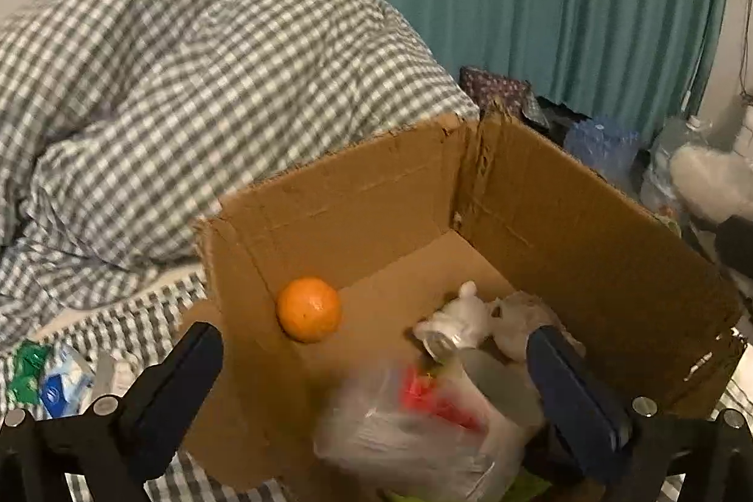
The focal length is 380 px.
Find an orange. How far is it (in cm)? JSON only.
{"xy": [309, 310], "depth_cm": 29.6}
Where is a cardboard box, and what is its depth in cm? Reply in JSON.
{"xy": [589, 230], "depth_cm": 25.0}
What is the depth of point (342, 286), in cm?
35.6
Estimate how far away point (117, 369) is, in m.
0.278
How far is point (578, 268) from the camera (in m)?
0.267
